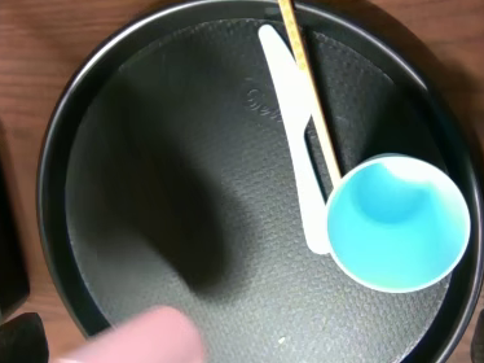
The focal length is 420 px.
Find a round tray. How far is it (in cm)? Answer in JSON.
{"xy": [168, 214], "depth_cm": 35.7}
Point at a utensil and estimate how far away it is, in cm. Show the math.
Pixel: (286, 77)
Endpoints: (275, 30), (326, 253)
Span in the image = sqrt((326 - 275)^2 + (253 - 30)^2) = 229 px
True span: about 16.8 cm
Distance from the camera = focal length * true span / span in the image = 420 * 16.8 / 229 = 30.8 cm
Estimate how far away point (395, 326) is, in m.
0.328
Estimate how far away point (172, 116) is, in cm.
33.6
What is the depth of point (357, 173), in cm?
26.4
